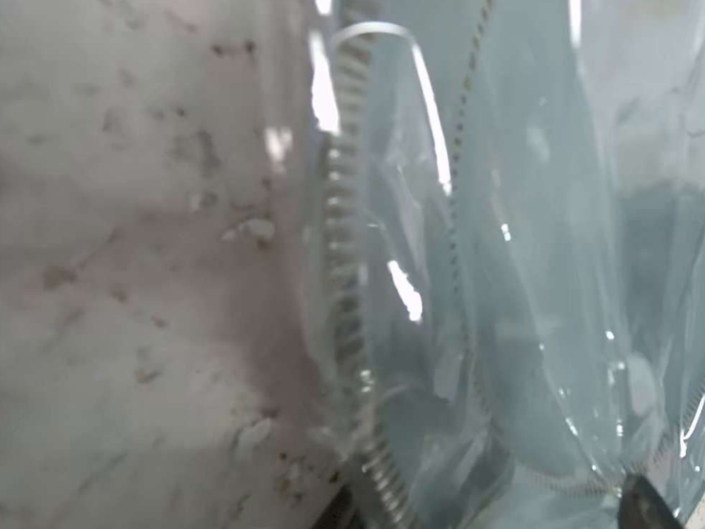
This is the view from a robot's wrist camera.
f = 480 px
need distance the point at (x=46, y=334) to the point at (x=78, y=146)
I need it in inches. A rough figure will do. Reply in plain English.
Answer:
The actual distance between the point at (x=46, y=334) and the point at (x=78, y=146) is close to 1 inch.
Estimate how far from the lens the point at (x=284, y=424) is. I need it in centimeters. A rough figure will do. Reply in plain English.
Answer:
Looking through the camera, the point at (x=284, y=424) is about 9 centimeters away.
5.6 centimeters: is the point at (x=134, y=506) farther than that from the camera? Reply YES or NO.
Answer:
YES
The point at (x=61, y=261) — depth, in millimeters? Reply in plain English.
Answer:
In this image, the depth of the point at (x=61, y=261) is roughly 74 millimeters.
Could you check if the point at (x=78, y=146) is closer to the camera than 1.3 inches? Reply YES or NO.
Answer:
NO
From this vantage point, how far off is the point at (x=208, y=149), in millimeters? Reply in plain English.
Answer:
Seen from the camera, the point at (x=208, y=149) lies at a depth of 79 millimeters.
